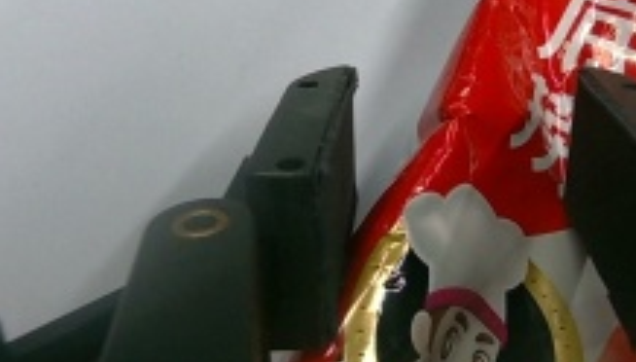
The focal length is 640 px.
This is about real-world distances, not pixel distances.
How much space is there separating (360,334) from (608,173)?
0.124 feet

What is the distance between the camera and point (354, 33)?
0.441ft

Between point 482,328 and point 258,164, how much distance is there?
1.50 inches

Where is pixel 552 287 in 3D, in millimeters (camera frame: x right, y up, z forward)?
(35, -16, 91)

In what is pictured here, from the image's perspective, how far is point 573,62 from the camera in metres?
0.103

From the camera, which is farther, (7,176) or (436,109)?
(7,176)

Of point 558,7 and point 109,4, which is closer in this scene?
point 558,7

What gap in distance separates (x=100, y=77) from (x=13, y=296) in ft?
0.136

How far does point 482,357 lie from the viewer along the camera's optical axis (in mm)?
85

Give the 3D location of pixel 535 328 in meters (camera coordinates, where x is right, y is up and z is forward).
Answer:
(0.031, -0.021, 0.088)

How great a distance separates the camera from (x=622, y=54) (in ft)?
0.337

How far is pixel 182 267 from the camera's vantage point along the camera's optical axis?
69 mm

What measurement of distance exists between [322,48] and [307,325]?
0.070 m

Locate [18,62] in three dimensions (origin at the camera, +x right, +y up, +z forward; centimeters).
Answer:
(-5.4, 2.2, 12.7)

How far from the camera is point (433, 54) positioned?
134mm

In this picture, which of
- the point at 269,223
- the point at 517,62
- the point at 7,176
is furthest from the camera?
the point at 7,176

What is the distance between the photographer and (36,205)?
0.385 ft

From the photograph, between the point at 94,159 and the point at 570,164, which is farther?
the point at 94,159

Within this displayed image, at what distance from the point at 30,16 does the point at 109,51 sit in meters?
0.016

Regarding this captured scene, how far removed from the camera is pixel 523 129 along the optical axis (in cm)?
8.9

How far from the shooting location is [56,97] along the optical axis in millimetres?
125

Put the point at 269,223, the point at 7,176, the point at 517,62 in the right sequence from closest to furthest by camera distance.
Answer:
the point at 269,223 → the point at 517,62 → the point at 7,176
